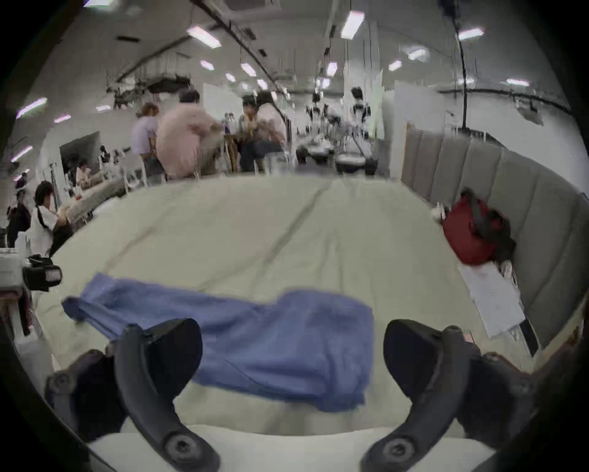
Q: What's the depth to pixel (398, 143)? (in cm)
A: approx. 229.4 cm
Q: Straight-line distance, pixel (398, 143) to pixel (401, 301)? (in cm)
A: approx. 302.2 cm
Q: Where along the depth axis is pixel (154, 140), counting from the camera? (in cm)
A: approx. 119.8 cm
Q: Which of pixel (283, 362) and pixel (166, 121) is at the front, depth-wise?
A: pixel (283, 362)
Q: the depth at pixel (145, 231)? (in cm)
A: approx. 46.4 cm
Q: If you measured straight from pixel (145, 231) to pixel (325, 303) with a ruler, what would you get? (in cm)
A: approx. 61.6 cm
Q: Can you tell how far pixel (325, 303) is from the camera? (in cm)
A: approx. 25.8 cm
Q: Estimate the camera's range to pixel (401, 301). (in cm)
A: approx. 27.0 cm
